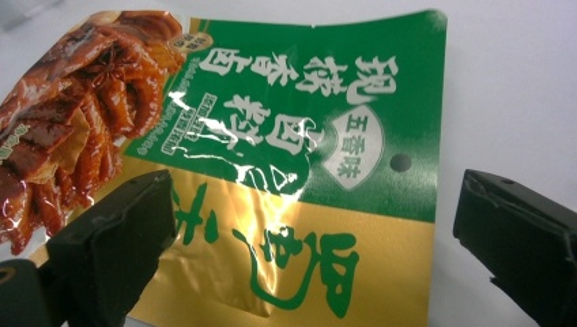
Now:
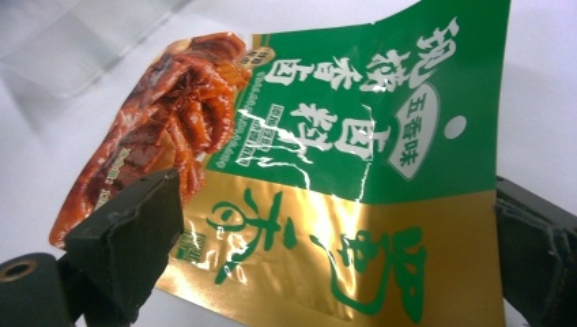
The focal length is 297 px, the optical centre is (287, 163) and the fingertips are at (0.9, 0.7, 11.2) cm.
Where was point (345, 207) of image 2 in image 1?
[271, 202]
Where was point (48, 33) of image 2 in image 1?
out of view
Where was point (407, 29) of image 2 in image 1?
[346, 43]
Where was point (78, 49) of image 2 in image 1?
out of view
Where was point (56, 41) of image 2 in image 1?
out of view
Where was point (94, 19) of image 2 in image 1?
out of view
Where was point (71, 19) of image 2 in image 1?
out of view
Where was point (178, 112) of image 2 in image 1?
[97, 90]
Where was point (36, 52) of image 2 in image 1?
out of view
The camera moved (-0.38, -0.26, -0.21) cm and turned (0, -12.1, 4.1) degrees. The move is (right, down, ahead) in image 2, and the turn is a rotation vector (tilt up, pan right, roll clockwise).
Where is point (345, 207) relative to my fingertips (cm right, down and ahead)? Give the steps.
Match in image 1: (271, 202)
Lens distortion: small
Without the rotation = (271, 202) rotated by (0, 12.1, -4.1) degrees = (337, 201)
Shift in x = 337 − 345 = -8 px, too small to triangulate
Depth by eye ≈ 12.2 cm
Right of the camera = (x − centre x) × depth ÷ focal length = (345 − 287) × 12.2 ÷ 297 = 2.4 cm
Down from the camera = (y − centre y) × depth ÷ focal length = (207 − 163) × 12.2 ÷ 297 = 1.8 cm
Offset = (right, down, depth) − fingertips = (2.4, 1.8, 12.2) − (0.9, 0.7, 11.2) = (1.5, 1.1, 1.0) cm
Would closing now pinch that exact spot? maybe
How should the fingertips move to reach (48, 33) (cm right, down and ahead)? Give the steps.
Match in image 1: out of view, so can't triangulate
Depth by eye ≈ 19.8 cm
Right of the camera ≈ -16.1 cm
Down from the camera ≈ -8.7 cm
Offset = (right, down, depth) − fingertips = (-16.1, -8.7, 19.8) − (0.9, 0.7, 11.2) = (-17.0, -9.4, 8.6) cm
Would closing now pinch that exact spot? no
